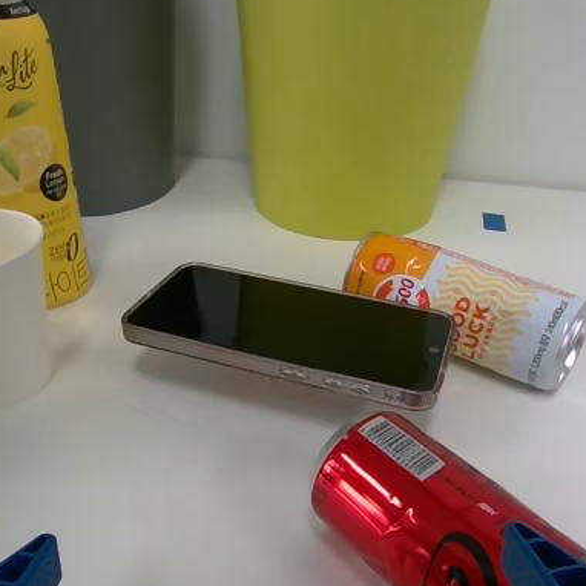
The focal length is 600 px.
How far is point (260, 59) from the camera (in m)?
0.43
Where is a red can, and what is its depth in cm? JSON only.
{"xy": [436, 528], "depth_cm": 19.5}
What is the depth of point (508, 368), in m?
0.32
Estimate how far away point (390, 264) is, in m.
0.35
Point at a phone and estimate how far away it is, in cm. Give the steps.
Location: (272, 327)
Edges: (139, 301), (445, 364)
Apparent size = √((445 − 139)² + (364 − 301)²) = 312 px
Physical size ≈ 16.1 cm
Depth = focal length × physical size / apparent size = 600 × 16.1 / 312 = 31.0 cm
